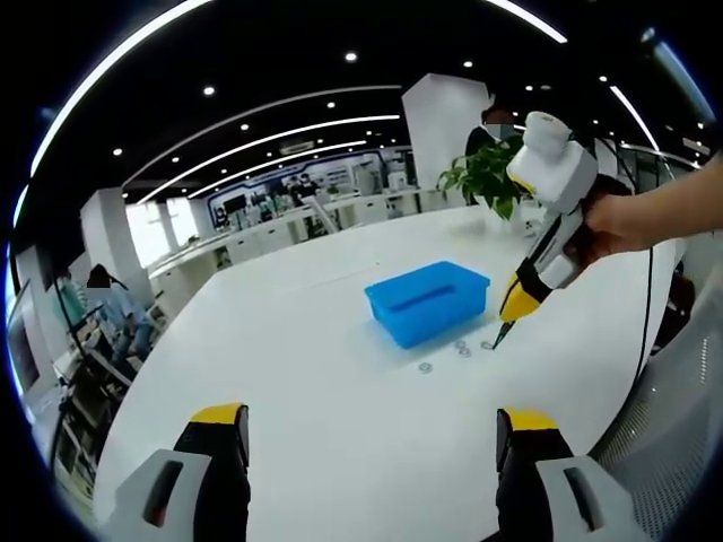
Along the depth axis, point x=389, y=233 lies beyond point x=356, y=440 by 0.714 m.
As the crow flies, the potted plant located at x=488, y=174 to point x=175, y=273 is 3.325 m.
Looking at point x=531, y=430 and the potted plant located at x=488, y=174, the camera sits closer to point x=531, y=430.
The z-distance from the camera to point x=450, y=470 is 0.157 m.
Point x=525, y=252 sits 0.528 m from the camera.
